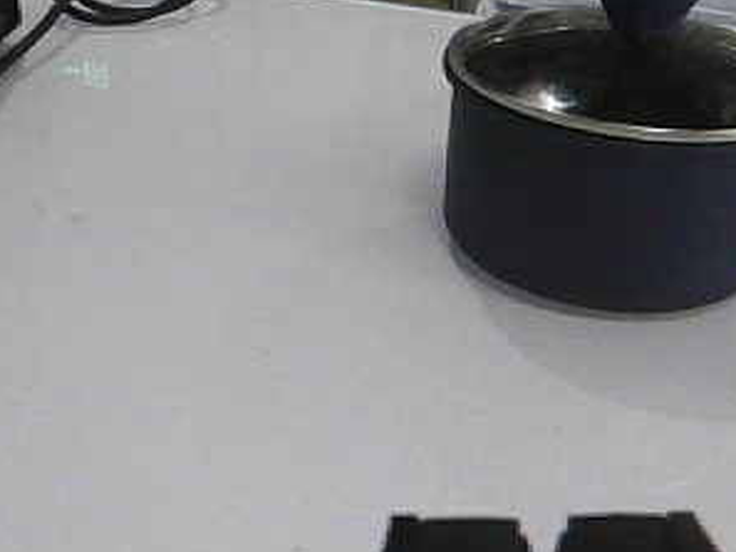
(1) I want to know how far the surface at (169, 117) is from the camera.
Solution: About 27.7 inches.
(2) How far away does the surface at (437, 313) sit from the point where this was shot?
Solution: About 20.8 inches.
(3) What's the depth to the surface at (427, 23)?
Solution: About 34.8 inches.
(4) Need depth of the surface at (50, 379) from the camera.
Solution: About 18.7 inches.
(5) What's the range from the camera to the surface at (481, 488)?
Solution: About 16.7 inches.
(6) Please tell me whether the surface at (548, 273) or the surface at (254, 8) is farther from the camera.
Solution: The surface at (254, 8).
